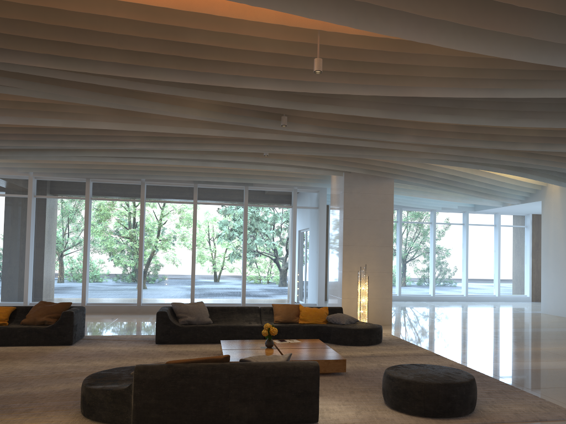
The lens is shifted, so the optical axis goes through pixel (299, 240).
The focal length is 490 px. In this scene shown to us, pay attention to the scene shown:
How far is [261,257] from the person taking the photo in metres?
13.8

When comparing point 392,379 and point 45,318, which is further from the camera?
point 45,318

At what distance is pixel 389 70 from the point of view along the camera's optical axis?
219 inches

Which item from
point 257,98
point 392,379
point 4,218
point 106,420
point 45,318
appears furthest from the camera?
point 4,218

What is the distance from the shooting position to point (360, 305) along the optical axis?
1059cm

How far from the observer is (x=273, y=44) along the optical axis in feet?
17.2

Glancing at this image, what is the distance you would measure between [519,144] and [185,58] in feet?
19.1

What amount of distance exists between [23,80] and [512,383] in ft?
23.3

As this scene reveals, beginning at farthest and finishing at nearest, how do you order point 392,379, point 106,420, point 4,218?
point 4,218
point 392,379
point 106,420

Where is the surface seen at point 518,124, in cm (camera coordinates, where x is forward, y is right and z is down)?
(698, 311, -165)

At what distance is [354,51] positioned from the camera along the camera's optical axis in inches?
212

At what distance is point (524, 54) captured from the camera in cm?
471

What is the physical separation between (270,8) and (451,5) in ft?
5.06

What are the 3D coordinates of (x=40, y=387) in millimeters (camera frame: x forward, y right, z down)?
(5609, -2974, 1691)

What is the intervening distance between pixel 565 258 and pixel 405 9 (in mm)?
12597

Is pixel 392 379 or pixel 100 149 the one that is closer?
pixel 392 379

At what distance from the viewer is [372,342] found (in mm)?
8773

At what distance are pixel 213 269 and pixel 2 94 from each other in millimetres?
7355

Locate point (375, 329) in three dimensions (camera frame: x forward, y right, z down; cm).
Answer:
(881, 135, 161)

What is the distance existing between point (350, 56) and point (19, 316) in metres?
7.21

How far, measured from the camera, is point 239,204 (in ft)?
44.8

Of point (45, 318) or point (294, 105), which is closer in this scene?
point (294, 105)

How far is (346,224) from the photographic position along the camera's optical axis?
455 inches
